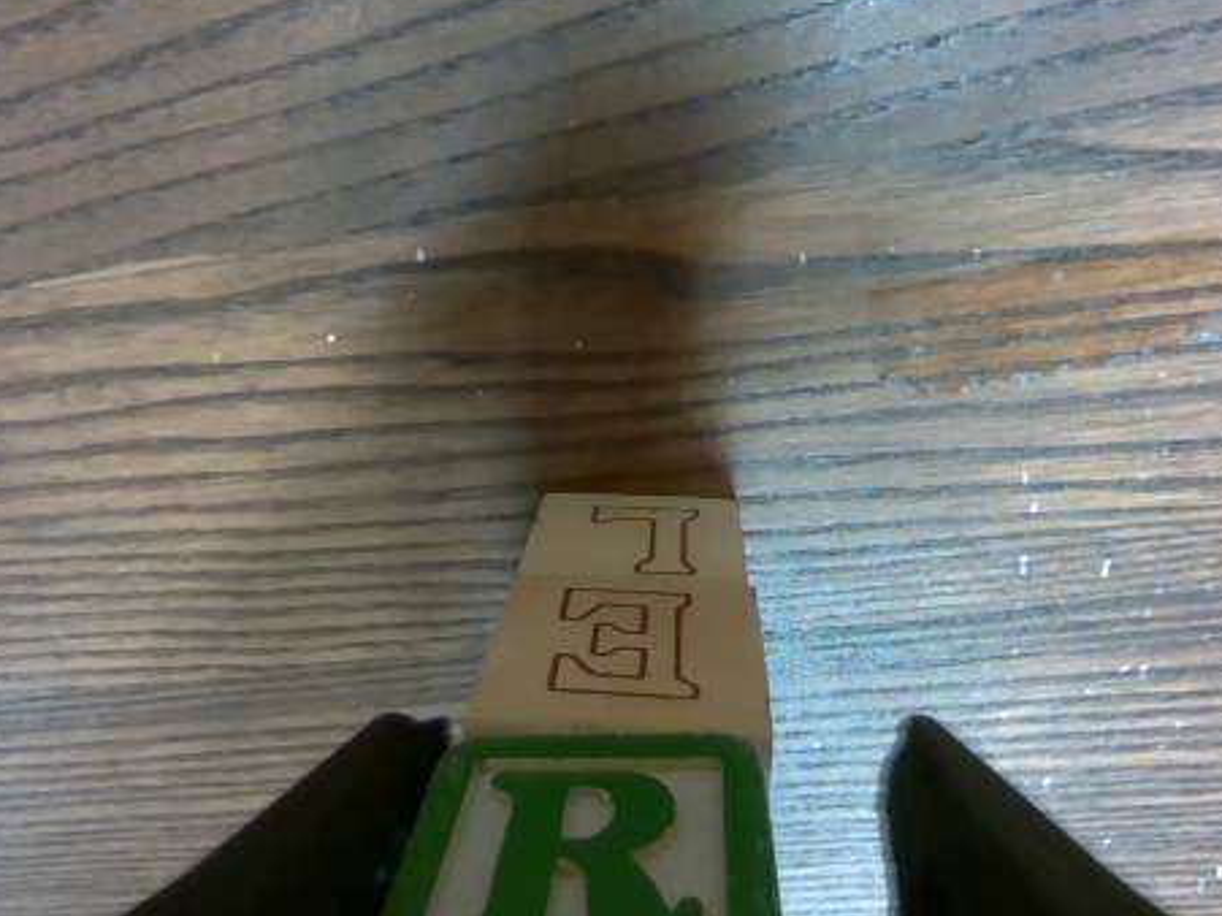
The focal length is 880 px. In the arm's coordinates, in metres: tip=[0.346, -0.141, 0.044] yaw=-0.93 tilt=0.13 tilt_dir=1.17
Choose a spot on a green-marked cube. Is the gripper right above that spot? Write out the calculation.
Green-marked cube: at (594, 836)
Spot straight below the gripper: (652, 555)
Error right in the image ≈ -0.001 m
Error up in the image ≈ 0.011 m (measured parallel to the ground, though from here the point appears below the landing spot)
Image right, in the arm's axes = (cos(yaw), sin(yaw)) = (cos(-0.93), sin(-0.93)) = (0.598, -0.802)
Image up, in the arm's axes = (-sin(yaw), cos(yaw)) = (0.802, 0.598)
Move = error right × image right + error up × image up = -0.001 × (0.598, -0.802) + 0.011 × (0.802, 0.598) = (0.008, 0.007) m
New position = tip + move = (0.346, -0.141) + (0.008, 0.007) = (0.354, -0.134) m
Length of the move = √(0.008² + 0.007²) = 0.011 m
Lined up (within 0.02 m)? 0.011 < 0.02, so yes
